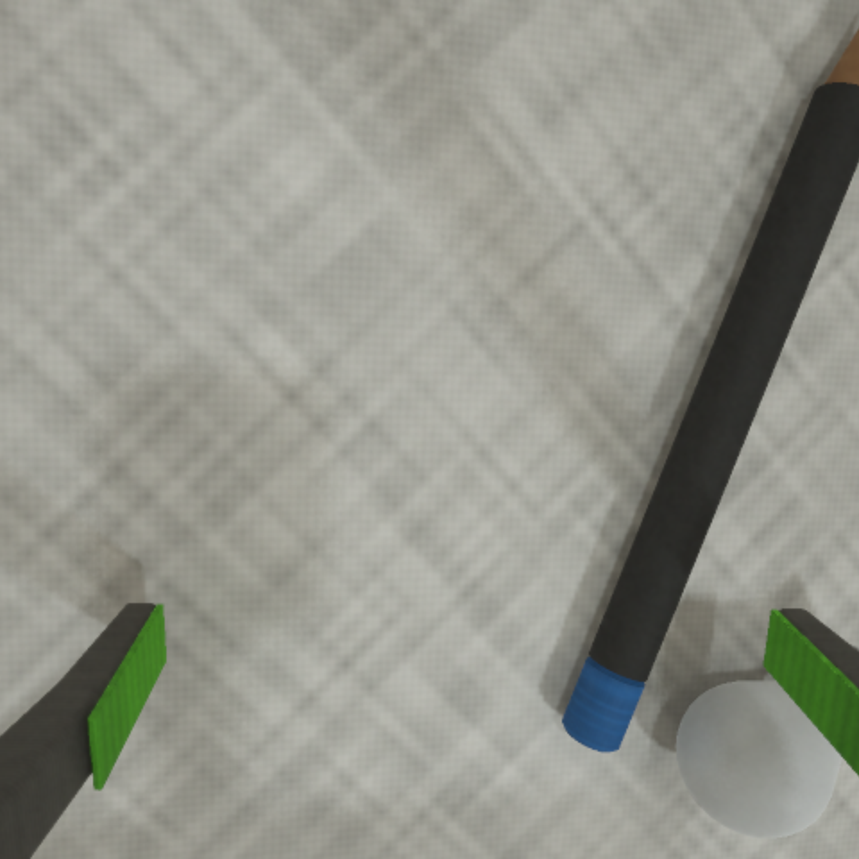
How far must the fingertips go to be at the bulb near [757, 759]? It's 53 mm.
Could you tell me how far to the left or right the pen near [731, 387] is from the fingers? I'd say 45 mm right.
What is the distance that the fingertips are from the spot at [609, 45]? Approximately 97 mm.
